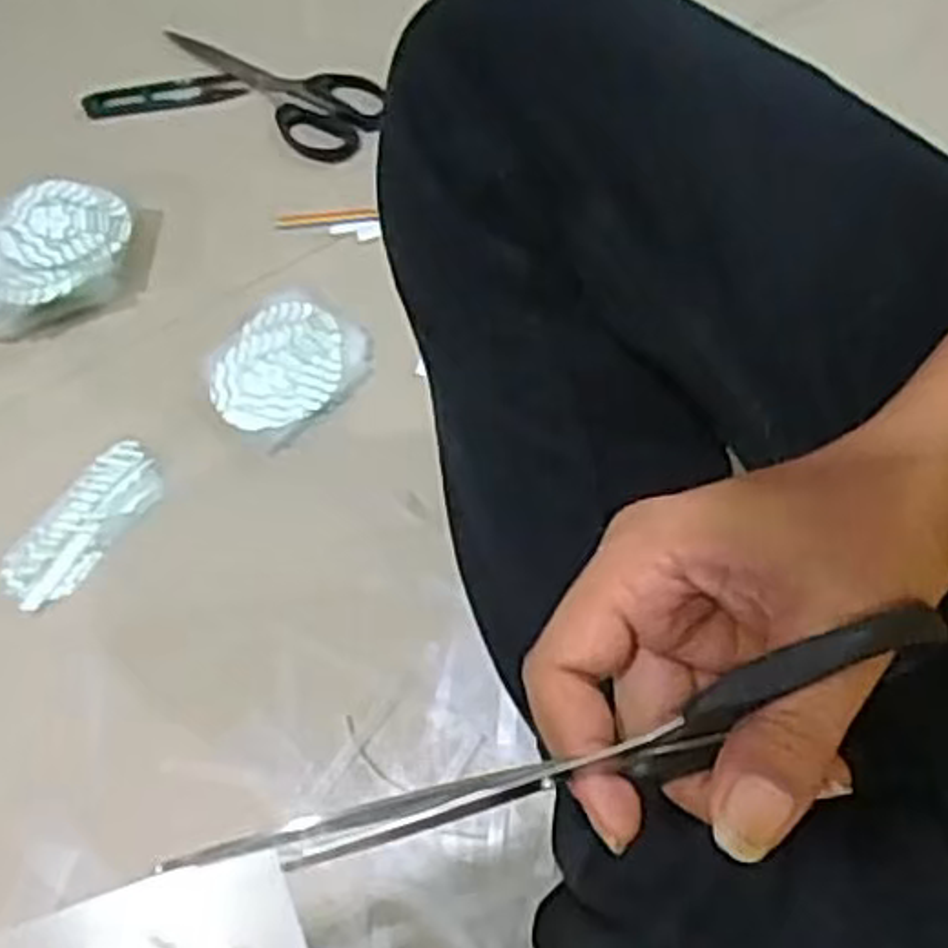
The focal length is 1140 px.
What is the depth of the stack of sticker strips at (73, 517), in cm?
66.2
